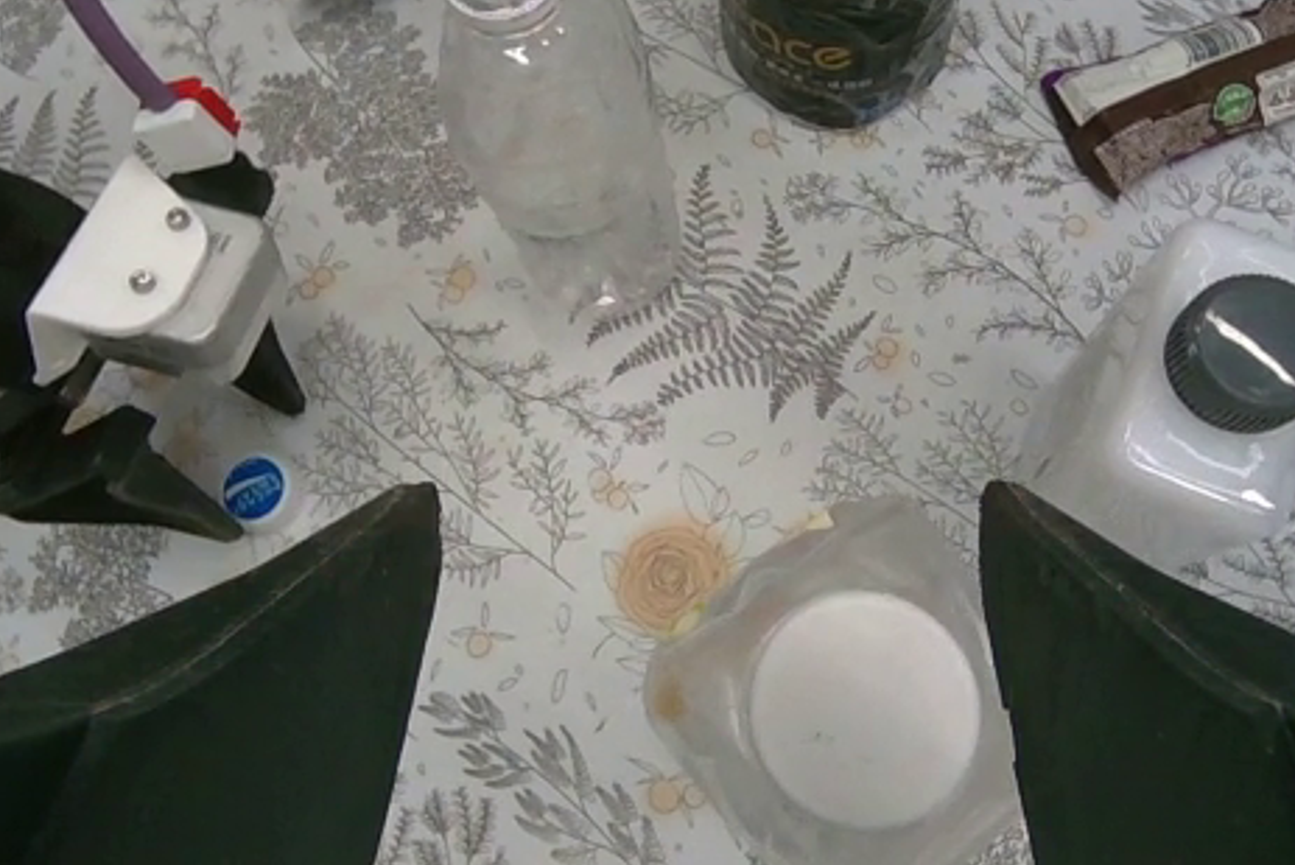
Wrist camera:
The wide white bottle cap near (862, 704) is roughly 0.04 meters across.
In this image, the depth of the wide white bottle cap near (862, 704) is roughly 0.18 meters.
